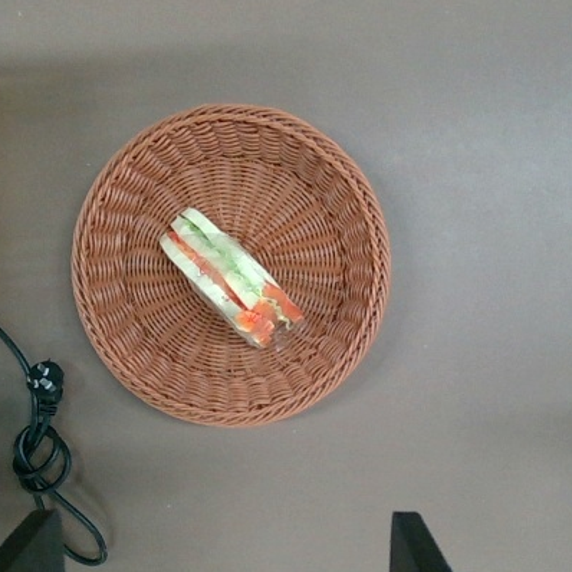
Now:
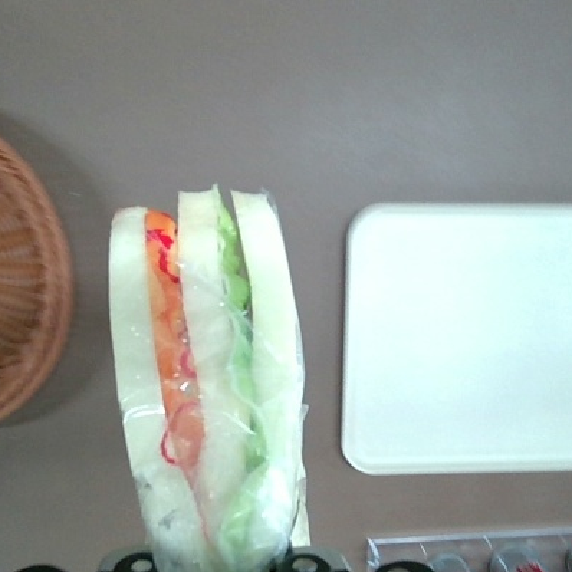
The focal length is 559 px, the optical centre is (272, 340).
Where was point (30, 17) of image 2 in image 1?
[347, 46]
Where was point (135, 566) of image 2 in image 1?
on the gripper
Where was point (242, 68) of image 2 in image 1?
[531, 85]
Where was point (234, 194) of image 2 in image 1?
moved
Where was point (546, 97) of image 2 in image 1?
out of view
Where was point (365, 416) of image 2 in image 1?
out of view
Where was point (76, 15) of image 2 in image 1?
[387, 43]
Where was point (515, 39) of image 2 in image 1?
out of view
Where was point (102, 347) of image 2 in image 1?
[387, 342]
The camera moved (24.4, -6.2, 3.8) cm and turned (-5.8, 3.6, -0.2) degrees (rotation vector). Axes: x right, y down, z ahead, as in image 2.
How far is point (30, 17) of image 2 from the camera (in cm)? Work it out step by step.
In image 1: (347, 46)
Lens distortion: small
With the camera's turn undone = (347, 46) rotated by (5.8, -3.6, 0.2) degrees = (316, -28)
Disparity in x = 316 - 30 = 286 px
Pixels from centre = 316 - 272 = 44 px
Depth = (focal length * move right - pixels from centre * move ahead) / disparity = (559 * 24.4 - 44 * 3.8) / 286 = (13639.6 - 167.2) / 286 = 13472.4 / 286 = 47.1 cm
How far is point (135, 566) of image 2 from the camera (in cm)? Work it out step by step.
In image 1: it moves with the camera, so can't triangulate
Depth by eye: about 11.7 cm
